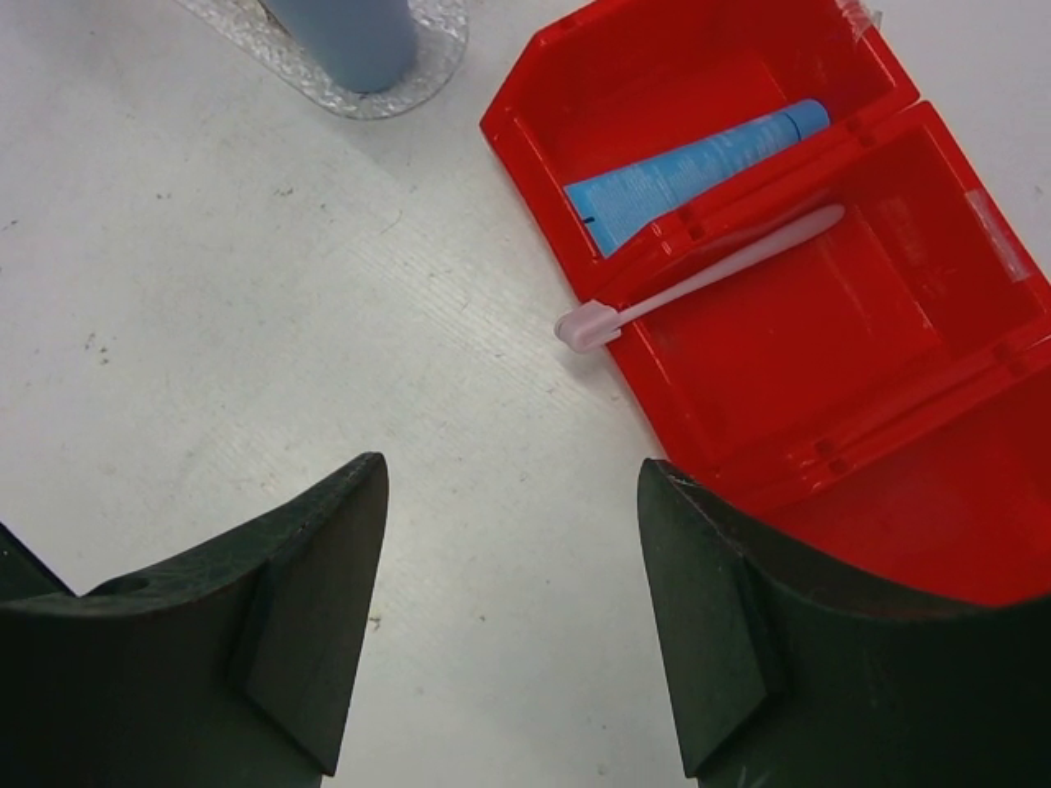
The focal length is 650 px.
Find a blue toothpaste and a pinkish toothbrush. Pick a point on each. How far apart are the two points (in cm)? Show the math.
Blue toothpaste: at (698, 166), depth ≈ 33.4 cm
Pinkish toothbrush: at (708, 278), depth ≈ 33.3 cm
Offset in the image plane ≈ 5.9 cm
Depth offset = 33.4 - 33.3 = 0.1 cm
Total distance = √(offset in the image plane² + depth offset²) = √(5.9² + 0.1²) = 5.9 cm
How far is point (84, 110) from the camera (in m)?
0.415
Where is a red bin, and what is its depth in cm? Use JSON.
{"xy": [854, 378], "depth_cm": 35.5}
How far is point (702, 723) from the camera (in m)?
0.099
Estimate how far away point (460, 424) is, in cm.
37.3
